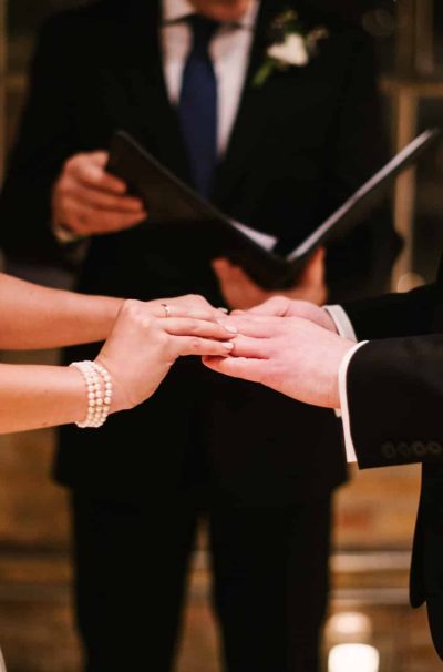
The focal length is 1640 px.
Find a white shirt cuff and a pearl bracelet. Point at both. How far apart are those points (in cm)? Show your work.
White shirt cuff: at (344, 401), depth ≈ 156.9 cm
Pearl bracelet: at (95, 393), depth ≈ 155.1 cm
Difference across the image ≈ 23.7 cm
Depth difference = 156.9 - 155.1 = 1.8 cm
Total distance = √(difference across the image² + depth difference²) = √(23.7² + 1.8²) = 23.8 cm
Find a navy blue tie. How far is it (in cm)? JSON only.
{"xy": [201, 105], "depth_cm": 199.8}
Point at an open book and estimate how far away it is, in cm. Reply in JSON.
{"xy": [239, 235], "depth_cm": 190.2}
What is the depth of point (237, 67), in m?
2.02
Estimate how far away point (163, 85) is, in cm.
199.0
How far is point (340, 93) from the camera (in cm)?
200.2
